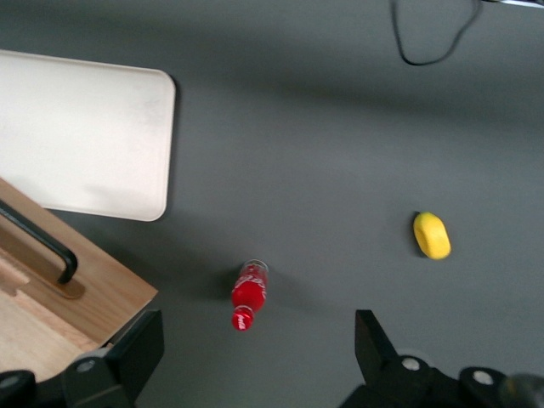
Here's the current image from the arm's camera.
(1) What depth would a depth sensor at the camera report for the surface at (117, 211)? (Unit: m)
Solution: 0.611
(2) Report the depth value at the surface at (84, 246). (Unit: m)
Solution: 0.427
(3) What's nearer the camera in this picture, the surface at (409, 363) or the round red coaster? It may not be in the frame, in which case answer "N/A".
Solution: N/A
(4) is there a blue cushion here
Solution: No
